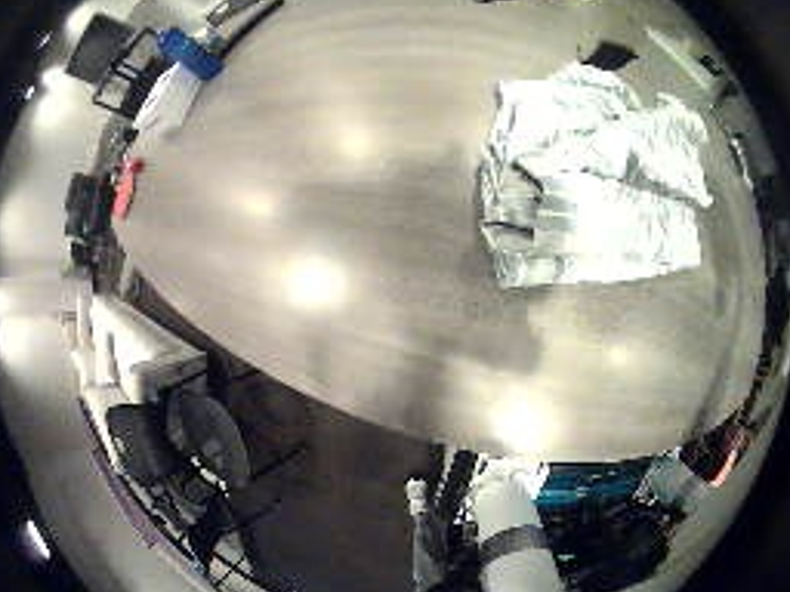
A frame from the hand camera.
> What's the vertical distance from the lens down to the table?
The camera is at 9.8 in.
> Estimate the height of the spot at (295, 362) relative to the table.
It's 0.0 in up.
